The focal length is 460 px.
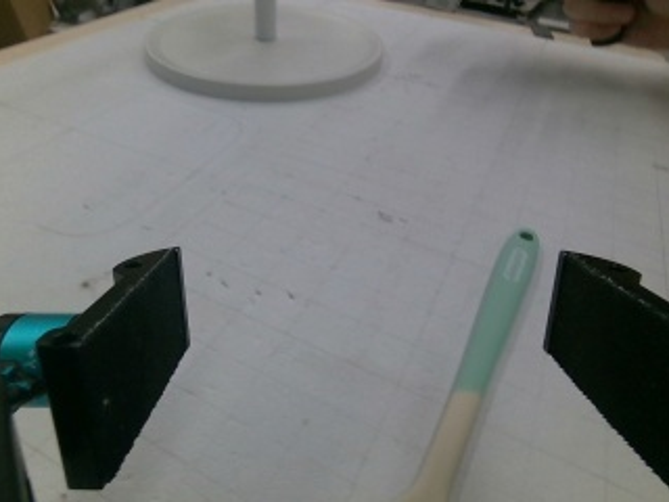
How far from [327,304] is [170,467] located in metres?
0.086

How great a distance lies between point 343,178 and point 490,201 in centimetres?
8.4

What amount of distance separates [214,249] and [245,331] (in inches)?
2.02

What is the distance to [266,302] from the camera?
193mm

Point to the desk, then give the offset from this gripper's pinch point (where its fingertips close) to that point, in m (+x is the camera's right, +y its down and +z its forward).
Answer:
(297,210), offset (-0.026, -0.029, 0.128)

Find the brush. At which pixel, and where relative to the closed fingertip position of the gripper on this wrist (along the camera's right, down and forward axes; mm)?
(488, 346), offset (55, 31, 70)

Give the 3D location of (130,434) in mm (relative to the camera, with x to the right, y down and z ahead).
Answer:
(-34, 31, 75)

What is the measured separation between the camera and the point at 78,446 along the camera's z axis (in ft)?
0.214

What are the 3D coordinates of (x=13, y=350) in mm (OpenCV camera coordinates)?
(-52, 16, 72)

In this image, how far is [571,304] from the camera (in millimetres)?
96

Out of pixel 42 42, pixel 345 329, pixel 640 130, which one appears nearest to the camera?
pixel 345 329

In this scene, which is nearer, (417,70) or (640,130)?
(640,130)

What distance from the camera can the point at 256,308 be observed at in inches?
7.49

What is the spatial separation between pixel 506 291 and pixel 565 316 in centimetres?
11.3

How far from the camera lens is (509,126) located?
33.0 centimetres

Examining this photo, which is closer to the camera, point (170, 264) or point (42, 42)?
point (170, 264)

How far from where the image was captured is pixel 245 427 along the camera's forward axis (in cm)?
15.2

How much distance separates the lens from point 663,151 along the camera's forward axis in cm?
31.9

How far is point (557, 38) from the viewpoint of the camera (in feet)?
1.614
